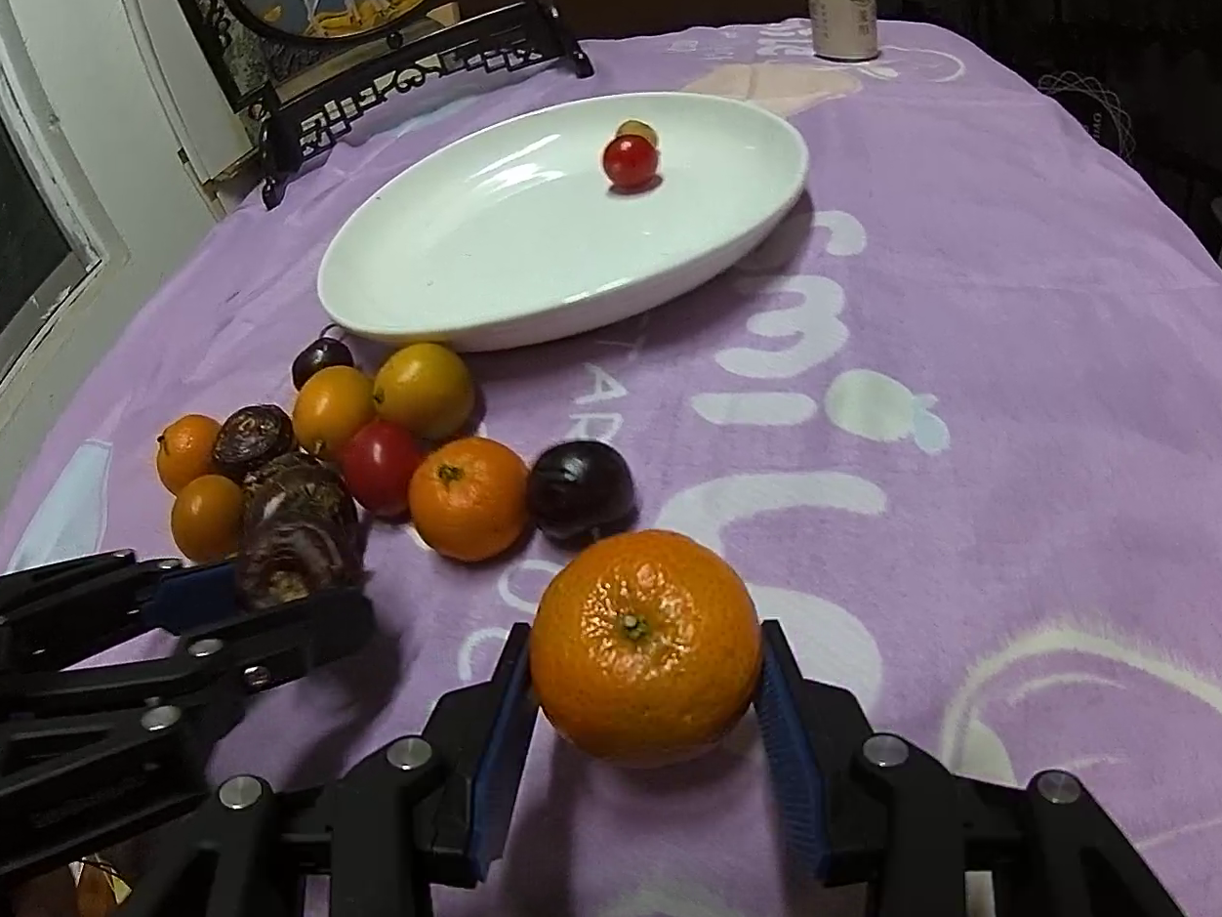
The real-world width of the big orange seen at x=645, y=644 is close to 4.2 centimeters.
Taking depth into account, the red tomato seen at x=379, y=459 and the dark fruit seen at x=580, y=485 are 7.6 centimeters apart.
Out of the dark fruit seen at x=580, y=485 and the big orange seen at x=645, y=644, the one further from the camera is the dark fruit.
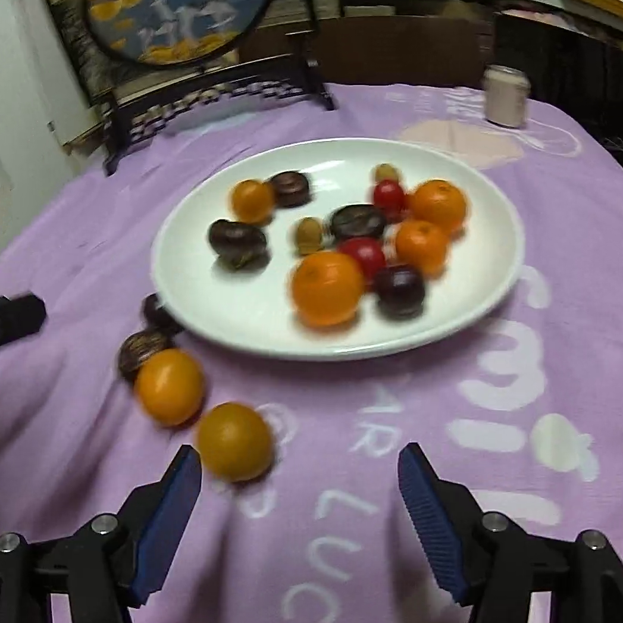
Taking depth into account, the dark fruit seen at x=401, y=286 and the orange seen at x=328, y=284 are 4.0 centimeters apart.
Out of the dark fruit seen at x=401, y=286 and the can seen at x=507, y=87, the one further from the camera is the can.
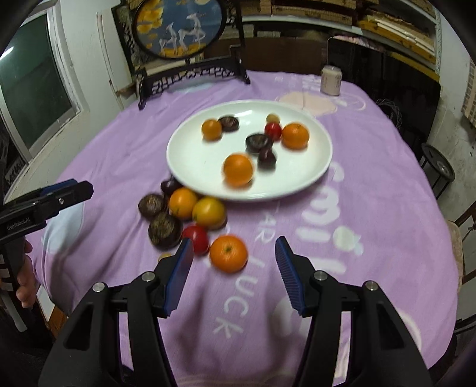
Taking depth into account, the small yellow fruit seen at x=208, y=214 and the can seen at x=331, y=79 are 52.8 centimeters apart.
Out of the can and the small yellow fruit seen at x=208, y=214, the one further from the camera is the can.
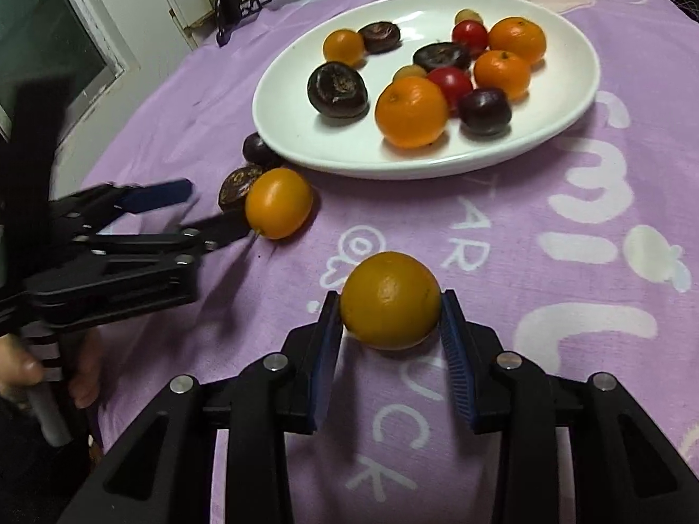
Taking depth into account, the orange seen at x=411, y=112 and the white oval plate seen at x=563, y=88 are 11.3 centimeters apart.
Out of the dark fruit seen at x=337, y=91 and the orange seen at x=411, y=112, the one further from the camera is the dark fruit.
